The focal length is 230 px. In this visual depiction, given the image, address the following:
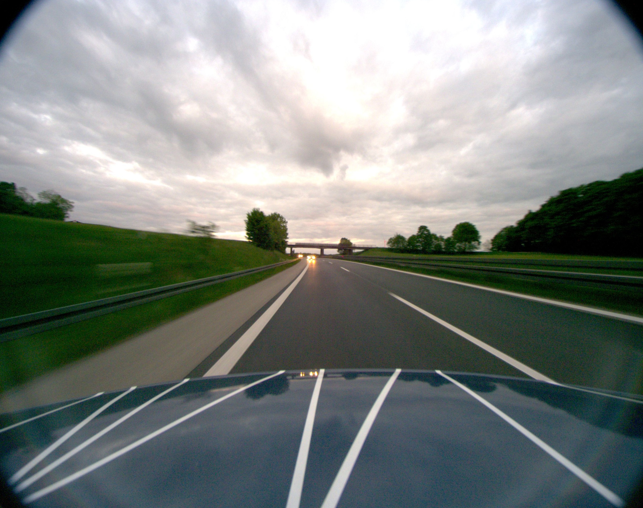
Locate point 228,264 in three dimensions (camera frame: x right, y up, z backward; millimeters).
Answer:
(-7917, -635, -18960)

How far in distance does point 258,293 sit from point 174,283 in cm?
424

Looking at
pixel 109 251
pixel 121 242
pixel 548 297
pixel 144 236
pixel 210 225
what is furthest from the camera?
pixel 210 225

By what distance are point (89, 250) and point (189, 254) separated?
5.55 metres

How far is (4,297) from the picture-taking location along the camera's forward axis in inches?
210

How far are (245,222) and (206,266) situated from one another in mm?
32342

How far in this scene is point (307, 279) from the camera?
15.0 m

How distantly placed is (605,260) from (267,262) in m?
105

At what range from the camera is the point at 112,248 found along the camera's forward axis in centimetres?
1059

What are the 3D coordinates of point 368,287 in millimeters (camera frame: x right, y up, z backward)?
(2255, -1529, -11102)

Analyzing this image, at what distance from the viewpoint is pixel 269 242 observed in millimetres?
44668

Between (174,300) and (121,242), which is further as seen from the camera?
(121,242)

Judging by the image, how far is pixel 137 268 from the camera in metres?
9.85

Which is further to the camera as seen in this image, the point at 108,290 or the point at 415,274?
the point at 415,274

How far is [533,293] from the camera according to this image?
791 cm

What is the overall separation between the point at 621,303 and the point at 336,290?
8612 mm

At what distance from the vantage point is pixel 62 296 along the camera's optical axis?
6230mm

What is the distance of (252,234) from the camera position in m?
44.4

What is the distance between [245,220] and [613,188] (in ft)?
401

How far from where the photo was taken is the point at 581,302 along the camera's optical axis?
6475 millimetres

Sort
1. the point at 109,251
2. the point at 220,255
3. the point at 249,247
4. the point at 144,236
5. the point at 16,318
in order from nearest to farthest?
1. the point at 16,318
2. the point at 109,251
3. the point at 144,236
4. the point at 220,255
5. the point at 249,247

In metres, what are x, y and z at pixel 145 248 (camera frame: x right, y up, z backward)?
(-9.92, 0.44, -12.63)
